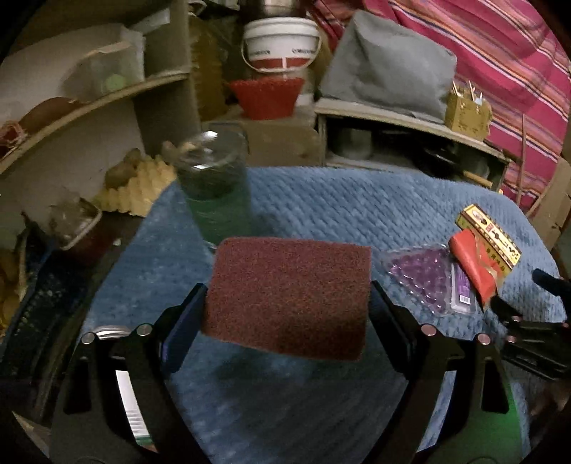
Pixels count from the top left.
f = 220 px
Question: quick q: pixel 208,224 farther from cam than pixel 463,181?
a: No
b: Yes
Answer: a: No

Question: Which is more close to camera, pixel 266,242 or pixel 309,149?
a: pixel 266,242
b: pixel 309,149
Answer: a: pixel 266,242

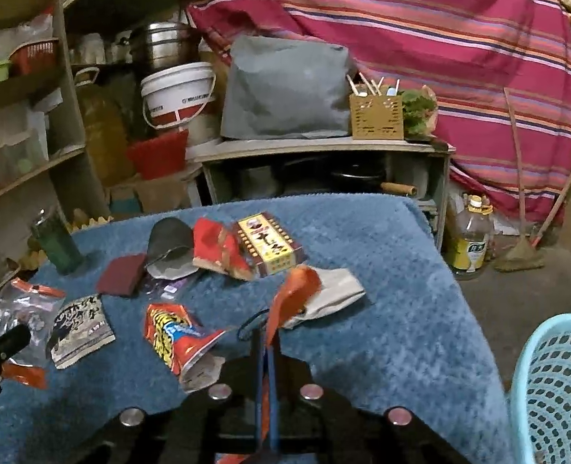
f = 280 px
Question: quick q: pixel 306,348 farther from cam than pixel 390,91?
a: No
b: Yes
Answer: a: No

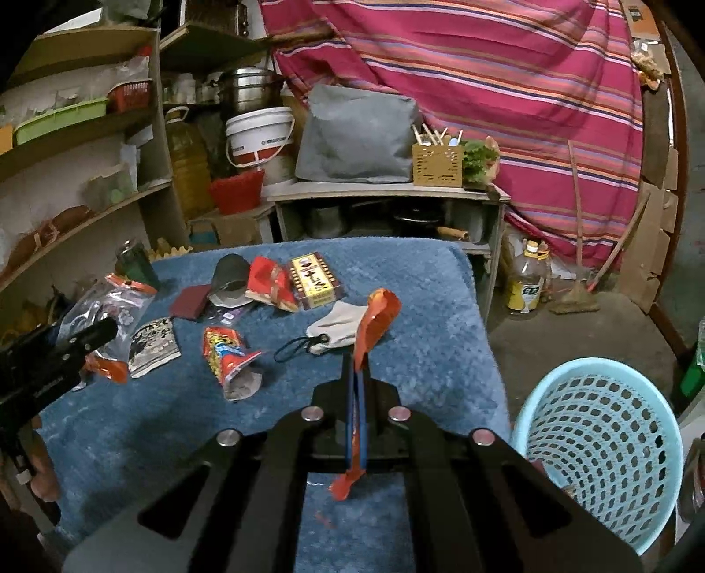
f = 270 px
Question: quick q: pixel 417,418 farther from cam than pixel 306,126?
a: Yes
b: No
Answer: b: No

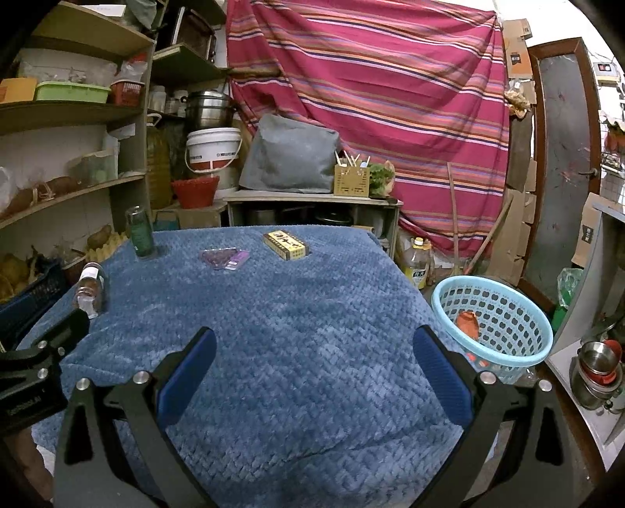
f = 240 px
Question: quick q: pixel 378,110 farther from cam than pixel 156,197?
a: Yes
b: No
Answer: a: Yes

